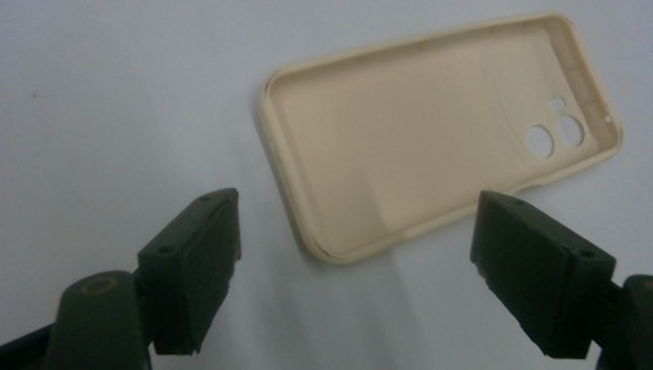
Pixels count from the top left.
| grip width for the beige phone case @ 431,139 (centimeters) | 9 |
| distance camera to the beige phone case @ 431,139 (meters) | 0.16 |
